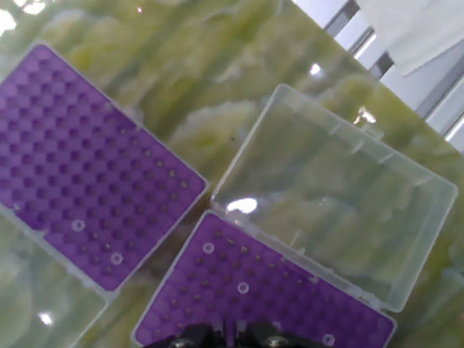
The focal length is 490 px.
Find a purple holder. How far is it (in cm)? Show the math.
Pixel: (51, 148)
Edges: (27, 225), (122, 113)
Span in the image = √((122 − 27)² + (225 − 113)²) = 147 px
Physical span ≈ 7.9 cm
Depth = focal length × physical span ÷ span in the image = 490 × 7.9 ÷ 147 = 26.3 cm
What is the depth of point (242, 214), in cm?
31.5
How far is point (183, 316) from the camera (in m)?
0.260
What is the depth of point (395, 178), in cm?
32.0
